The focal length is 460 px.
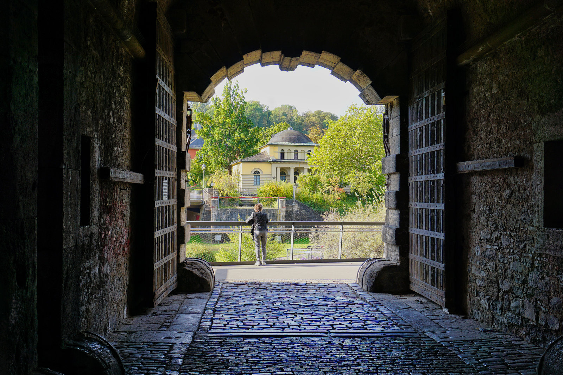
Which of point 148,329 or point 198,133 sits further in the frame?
point 198,133

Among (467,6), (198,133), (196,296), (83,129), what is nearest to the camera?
(83,129)

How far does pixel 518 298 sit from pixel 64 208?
13.2ft

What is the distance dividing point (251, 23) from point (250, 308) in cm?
395

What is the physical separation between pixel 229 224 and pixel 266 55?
4.33 m

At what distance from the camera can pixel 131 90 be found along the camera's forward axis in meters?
5.12

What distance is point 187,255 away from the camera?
12.8 m

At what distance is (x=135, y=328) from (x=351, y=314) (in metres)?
2.43

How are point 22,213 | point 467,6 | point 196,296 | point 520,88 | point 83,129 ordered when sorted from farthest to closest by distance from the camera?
point 196,296 > point 467,6 > point 520,88 > point 83,129 > point 22,213

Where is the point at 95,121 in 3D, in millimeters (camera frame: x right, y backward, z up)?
(-1582, -3914, 562)

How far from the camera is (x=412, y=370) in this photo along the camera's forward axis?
3.56 m

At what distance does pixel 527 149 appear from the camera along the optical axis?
4.20 meters

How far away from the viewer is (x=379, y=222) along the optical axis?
10.6 meters

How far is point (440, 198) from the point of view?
5.48 metres

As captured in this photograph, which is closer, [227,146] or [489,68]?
[489,68]

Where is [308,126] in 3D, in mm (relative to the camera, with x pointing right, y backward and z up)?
(3959, -68688, 9072)

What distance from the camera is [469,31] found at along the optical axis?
521 cm

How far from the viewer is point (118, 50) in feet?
15.0

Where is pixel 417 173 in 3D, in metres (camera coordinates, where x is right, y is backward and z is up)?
(1.83, -6.21, 0.19)

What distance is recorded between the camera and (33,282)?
2.60 meters

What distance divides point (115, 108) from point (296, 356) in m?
2.89

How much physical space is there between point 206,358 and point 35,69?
2.53m

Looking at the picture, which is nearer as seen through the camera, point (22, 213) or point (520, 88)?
point (22, 213)
